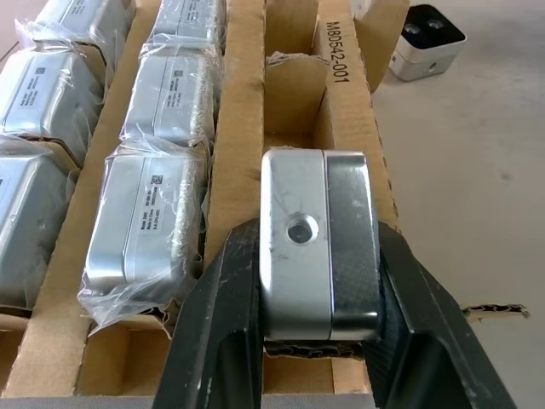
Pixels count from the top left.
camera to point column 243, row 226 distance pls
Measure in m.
roughly 0.095m

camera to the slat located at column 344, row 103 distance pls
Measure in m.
roughly 0.136m

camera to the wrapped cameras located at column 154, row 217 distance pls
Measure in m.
roughly 0.089m

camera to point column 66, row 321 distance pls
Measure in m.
roughly 0.088m

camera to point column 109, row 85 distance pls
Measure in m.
roughly 0.136m

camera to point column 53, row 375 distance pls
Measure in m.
roughly 0.081m

